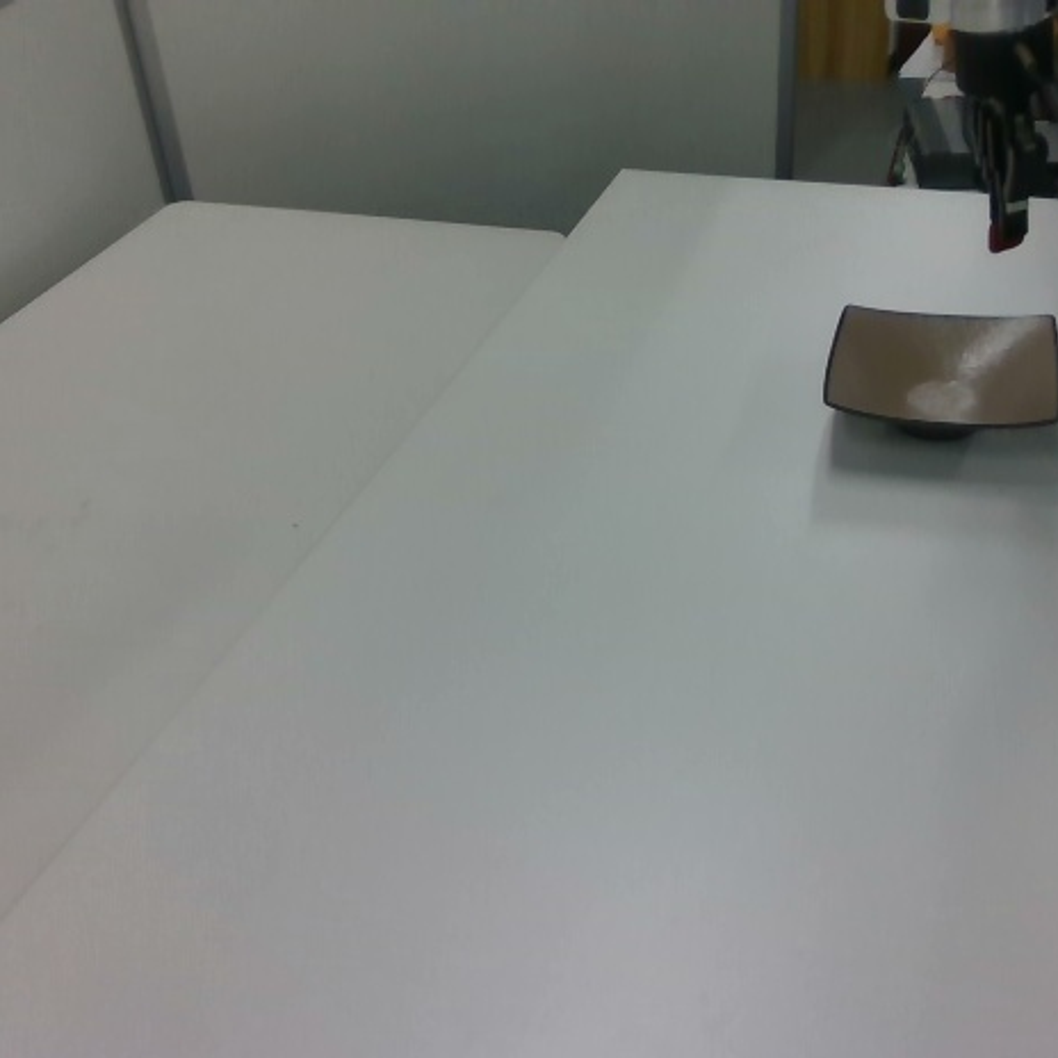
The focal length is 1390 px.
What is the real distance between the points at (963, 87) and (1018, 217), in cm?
12.2
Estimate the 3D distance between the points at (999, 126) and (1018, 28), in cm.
8.5
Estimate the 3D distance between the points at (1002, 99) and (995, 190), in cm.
11.3
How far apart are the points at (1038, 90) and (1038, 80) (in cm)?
0.7
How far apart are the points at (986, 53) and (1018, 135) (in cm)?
6.9
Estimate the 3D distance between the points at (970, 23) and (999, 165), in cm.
12.4
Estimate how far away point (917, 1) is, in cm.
109.4
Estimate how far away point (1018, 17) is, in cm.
104.7
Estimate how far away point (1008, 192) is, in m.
1.125
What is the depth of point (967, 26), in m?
1.065
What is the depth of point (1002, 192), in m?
1.148
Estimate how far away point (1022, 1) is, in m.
1.040
